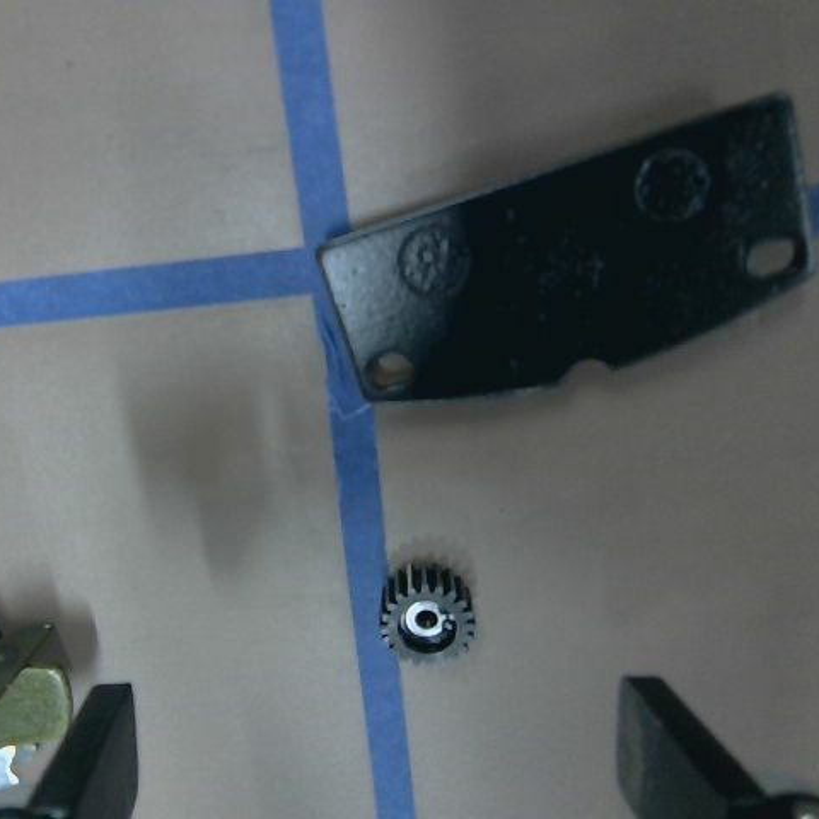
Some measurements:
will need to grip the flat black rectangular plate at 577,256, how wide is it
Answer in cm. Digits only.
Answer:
4.0
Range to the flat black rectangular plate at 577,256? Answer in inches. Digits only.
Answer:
5.8
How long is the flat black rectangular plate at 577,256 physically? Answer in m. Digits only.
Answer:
0.088
